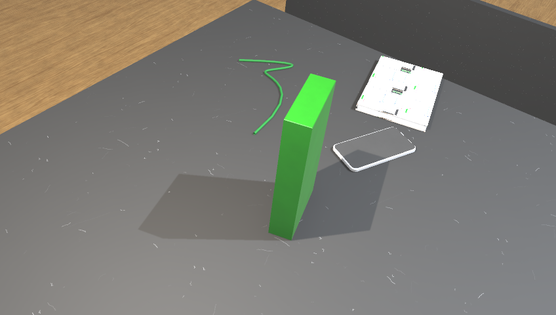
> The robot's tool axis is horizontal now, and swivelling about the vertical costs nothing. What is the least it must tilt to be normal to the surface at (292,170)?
0 degrees.
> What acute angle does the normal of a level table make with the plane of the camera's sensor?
43 degrees.
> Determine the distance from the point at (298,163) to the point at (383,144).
34 centimetres.
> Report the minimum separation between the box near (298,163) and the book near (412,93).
26 centimetres.
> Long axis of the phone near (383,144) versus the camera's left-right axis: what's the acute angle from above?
29 degrees.
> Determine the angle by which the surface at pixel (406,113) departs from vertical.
90 degrees.
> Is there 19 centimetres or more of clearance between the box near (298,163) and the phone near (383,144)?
Nope.
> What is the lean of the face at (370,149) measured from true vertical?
90 degrees.
